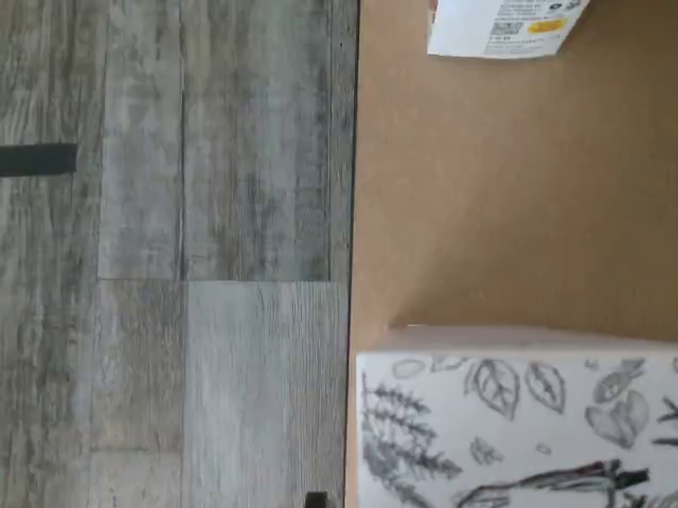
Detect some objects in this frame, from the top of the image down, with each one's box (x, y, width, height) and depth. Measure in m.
- white box with leaf drawings: [428, 0, 161, 59], 0.259 m
- white box with leaf drawings: [357, 327, 321, 181], 0.105 m

